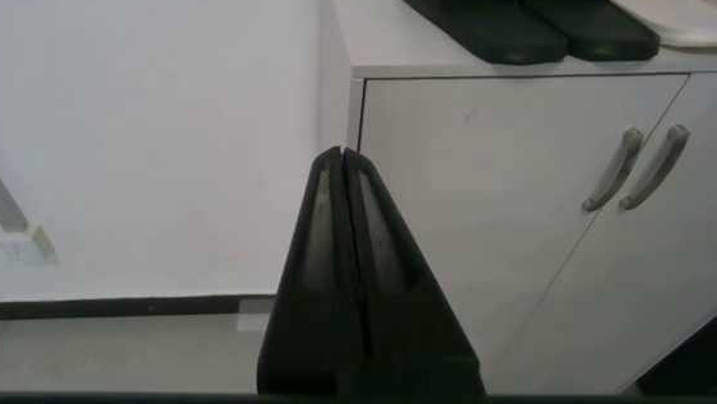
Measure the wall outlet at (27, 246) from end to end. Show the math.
Real size ≈ 7.1 cm
Endpoints: (4, 252), (48, 241)
Size in the image = √((48 - 4)² + (252 - 241)²) = 45 px
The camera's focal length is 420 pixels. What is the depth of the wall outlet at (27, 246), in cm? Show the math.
Depth = focal length · real size / size in the image = 420 · 7.1 / 45 = 66.3 cm
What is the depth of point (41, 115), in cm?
56.1
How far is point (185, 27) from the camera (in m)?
0.50
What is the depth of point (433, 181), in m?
0.33
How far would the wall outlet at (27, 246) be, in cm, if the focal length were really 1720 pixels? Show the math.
Depth = focal length · real size / size in the image = 1720 · 7.1 / 45 = 271.4 cm
